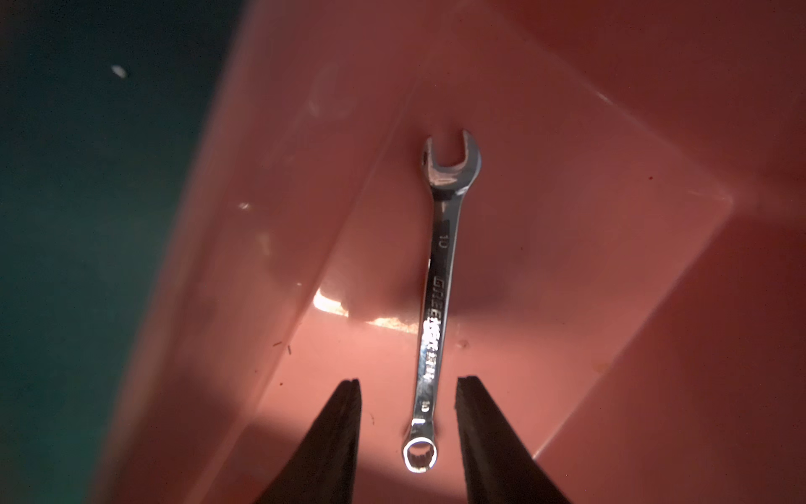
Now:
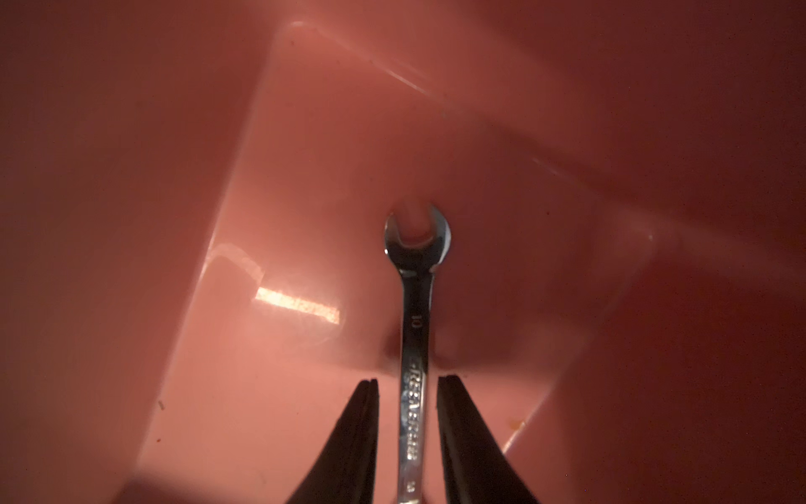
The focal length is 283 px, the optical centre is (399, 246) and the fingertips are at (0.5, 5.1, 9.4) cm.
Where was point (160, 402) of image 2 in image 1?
[289, 347]
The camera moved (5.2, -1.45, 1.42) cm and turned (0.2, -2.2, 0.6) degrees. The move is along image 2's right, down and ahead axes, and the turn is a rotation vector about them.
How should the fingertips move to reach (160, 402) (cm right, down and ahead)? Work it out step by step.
Same point in image 1: (289, 347)
Lens distortion: small
Corrected for the turn = (289, 347) rotated by (-0.2, 2.2, -0.6) degrees = (302, 348)
Shift in x = 302 − 160 = 142 px
Pixels from centre = 302 − 399 = -97 px
Depth = (focal length × move right − pixels from centre × move ahead) ÷ shift = (283 × 5.2 − (-97) × 1.42) ÷ 142 = (1471.6 − (-137.74)) ÷ 142 = 1609.34 ÷ 142 = 11.3 cm
Right of the camera ≈ -9.6 cm
Down from the camera ≈ 5.8 cm
From the fingertips = (right, down, depth) − fingertips = (-9.6, 5.8, 11.3) − (0.5, 5.1, 9.4) = (-10.1, 0.7, 1.9) cm
Is that point where the fingertips would close? no
